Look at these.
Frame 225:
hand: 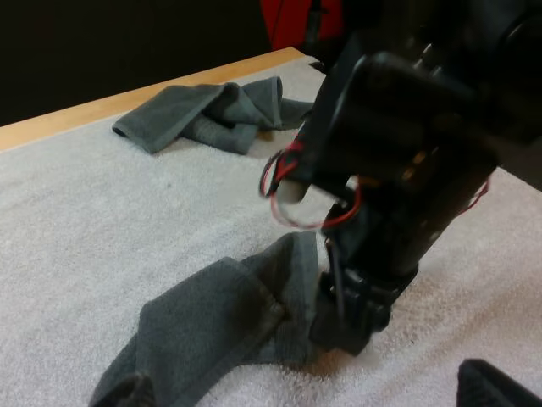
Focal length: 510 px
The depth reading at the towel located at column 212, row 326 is 18.0 in.
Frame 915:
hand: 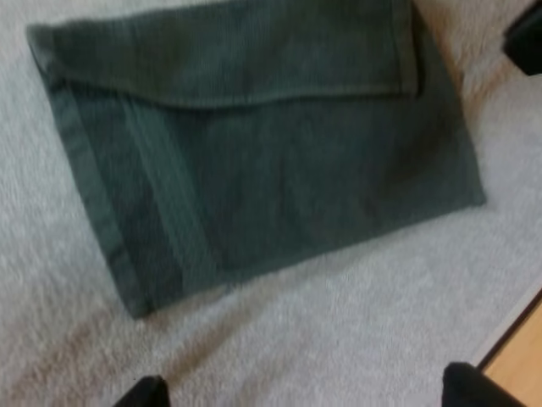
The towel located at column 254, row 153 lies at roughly 14.2 in from the camera.
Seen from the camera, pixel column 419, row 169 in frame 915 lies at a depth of 14.9 in.
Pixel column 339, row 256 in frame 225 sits 13.6 in from the camera.
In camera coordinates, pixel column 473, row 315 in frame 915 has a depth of 14.5 in.
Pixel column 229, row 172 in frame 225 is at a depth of 24.2 in.
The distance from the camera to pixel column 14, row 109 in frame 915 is 13.5 in.
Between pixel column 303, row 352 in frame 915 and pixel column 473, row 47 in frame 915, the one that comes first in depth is pixel column 303, row 352 in frame 915.
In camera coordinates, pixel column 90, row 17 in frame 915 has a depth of 13.9 in.
